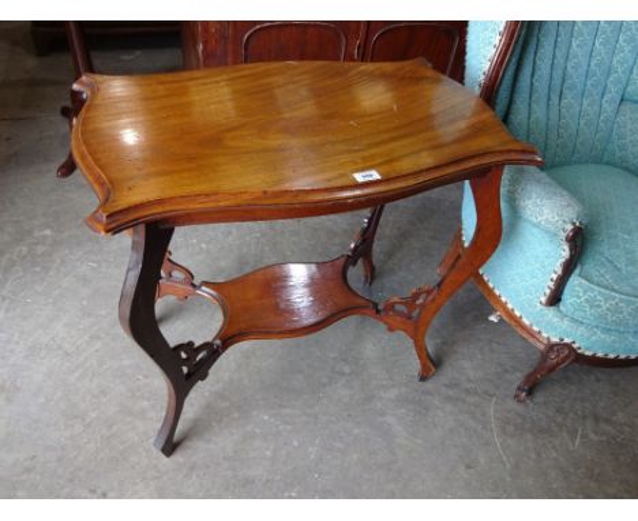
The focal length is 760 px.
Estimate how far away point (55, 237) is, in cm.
216.5
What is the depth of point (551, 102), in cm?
183.6
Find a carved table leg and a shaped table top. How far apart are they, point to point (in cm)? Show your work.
Carved table leg: at (150, 333), depth ≈ 143.8 cm
Shaped table top: at (277, 142), depth ≈ 141.8 cm
Offset in the image plane ≈ 43.4 cm
Depth offset = 143.8 - 141.8 = 2.0 cm
Distance = sqrt(offset in the image plane^2 + depth offset^2) = sqrt(43.4^2 + 2.0^2) = 43.4 cm
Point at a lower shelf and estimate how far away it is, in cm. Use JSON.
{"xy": [286, 300], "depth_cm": 179.2}
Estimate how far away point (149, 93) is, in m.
1.510
